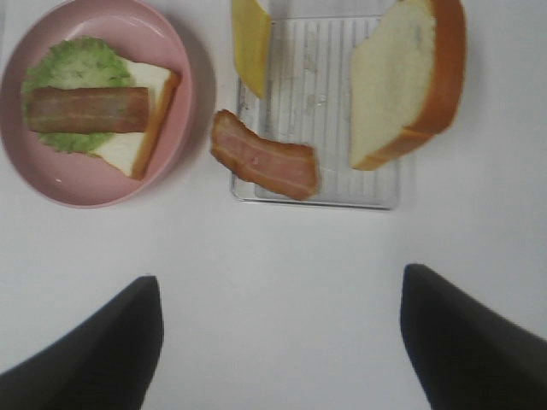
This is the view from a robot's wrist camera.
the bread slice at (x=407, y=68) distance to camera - 11 inches
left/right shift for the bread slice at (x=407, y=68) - right: 3 inches
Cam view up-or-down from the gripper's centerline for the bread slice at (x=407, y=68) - up
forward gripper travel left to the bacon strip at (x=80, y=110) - 12 inches
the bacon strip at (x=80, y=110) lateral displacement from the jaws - left: 7 inches
